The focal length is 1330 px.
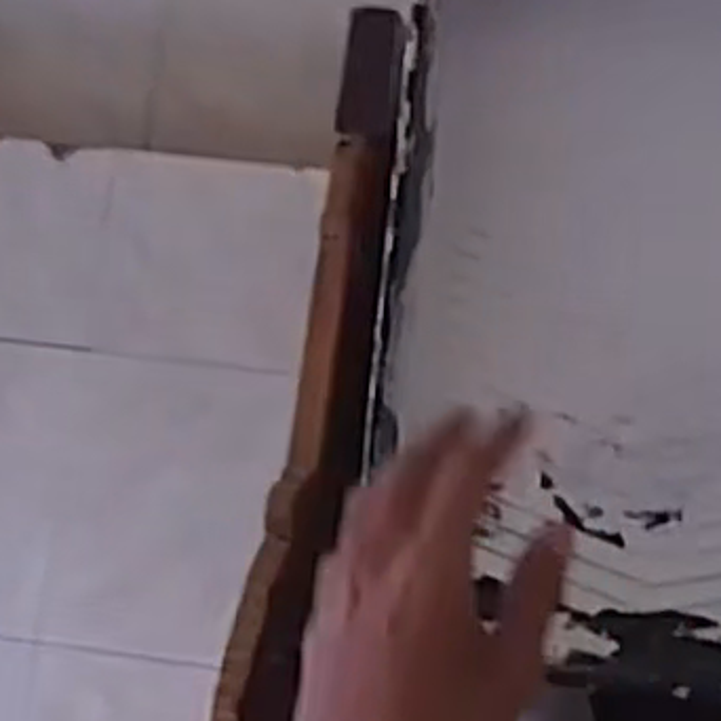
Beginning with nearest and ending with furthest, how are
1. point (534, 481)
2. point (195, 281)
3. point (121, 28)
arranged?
point (534, 481) < point (195, 281) < point (121, 28)

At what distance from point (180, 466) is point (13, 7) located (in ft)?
2.608

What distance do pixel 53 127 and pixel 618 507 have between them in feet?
5.057

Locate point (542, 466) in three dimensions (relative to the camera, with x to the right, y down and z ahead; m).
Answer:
(0.089, 0.052, 0.642)

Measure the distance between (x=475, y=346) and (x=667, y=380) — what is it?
0.315 feet

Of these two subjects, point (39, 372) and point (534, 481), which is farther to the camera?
point (39, 372)

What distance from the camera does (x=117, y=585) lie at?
5.930 ft

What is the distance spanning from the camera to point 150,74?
1.983 metres

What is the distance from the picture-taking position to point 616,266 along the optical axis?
0.661m

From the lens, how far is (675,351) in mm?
647

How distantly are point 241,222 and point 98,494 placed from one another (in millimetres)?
411

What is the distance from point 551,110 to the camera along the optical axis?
67.4 cm

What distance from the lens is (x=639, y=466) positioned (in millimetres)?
637

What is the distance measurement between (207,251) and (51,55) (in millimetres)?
483

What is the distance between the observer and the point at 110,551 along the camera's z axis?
1811 millimetres

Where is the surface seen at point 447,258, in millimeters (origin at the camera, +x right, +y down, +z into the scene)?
(44, -51, 665)

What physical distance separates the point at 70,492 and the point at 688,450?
1.307 m

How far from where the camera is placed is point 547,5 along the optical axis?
2.219 ft

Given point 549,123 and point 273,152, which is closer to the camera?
point 549,123

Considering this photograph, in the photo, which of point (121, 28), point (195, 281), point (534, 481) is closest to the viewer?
point (534, 481)

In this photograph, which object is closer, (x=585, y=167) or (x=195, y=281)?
(x=585, y=167)

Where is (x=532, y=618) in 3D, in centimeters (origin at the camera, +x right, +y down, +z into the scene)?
(6.0, 9.0, 45.6)

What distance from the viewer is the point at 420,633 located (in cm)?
43.4
